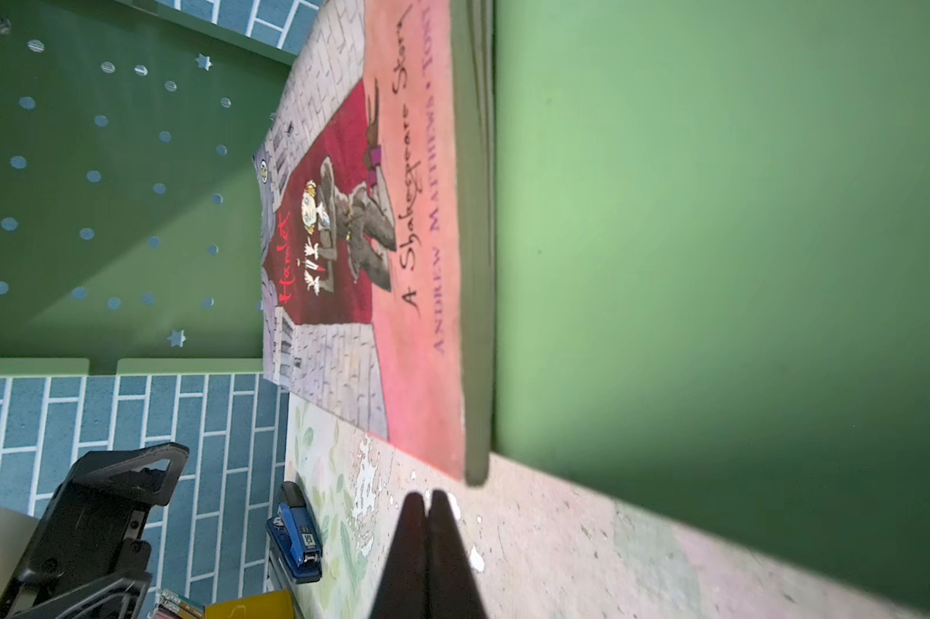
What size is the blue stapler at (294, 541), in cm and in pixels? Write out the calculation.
Physical span ≈ 14.1 cm
Edge pixels: (283, 482), (303, 583)
Span in the image = √((303 − 283)² + (583 − 482)²) = 103 px
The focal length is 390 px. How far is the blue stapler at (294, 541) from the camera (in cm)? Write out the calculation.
Depth = focal length × physical span ÷ span in the image = 390 × 14.1 ÷ 103 = 53.4 cm
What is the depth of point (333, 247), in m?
0.145
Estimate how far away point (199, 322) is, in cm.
23.7
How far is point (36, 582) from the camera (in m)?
0.229
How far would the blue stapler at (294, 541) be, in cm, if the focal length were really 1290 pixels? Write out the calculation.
Depth = focal length × physical span ÷ span in the image = 1290 × 14.1 ÷ 103 = 176.6 cm
